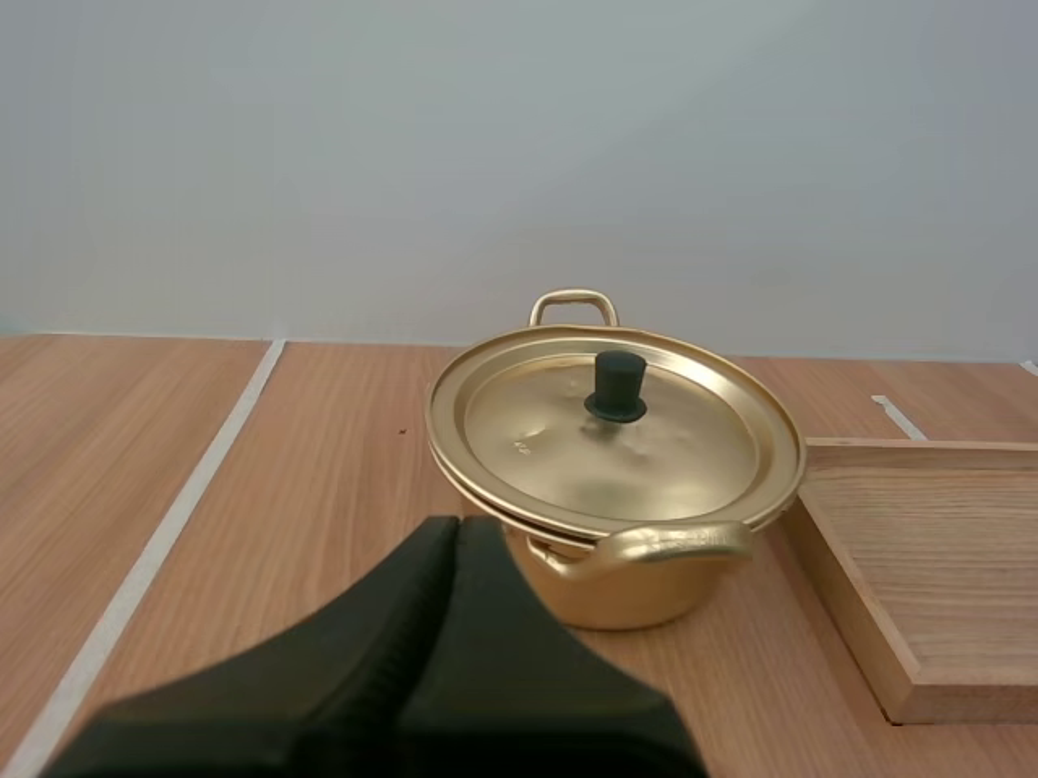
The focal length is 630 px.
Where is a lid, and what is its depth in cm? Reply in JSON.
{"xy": [589, 430], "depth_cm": 26.9}
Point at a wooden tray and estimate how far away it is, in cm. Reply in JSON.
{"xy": [913, 534], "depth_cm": 32.4}
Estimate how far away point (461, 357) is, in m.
0.318
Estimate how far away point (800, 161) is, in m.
0.429
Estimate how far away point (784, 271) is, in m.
0.471
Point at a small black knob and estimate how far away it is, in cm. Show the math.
Position in the image: (613, 401)
Endpoints: (616, 350), (616, 422)
Size in pixels = 422 - 350 = 72 px
True size ≈ 3.1 cm
Depth = focal length × true size / size in pixels = 630 × 3.1 / 72 = 27.1 cm
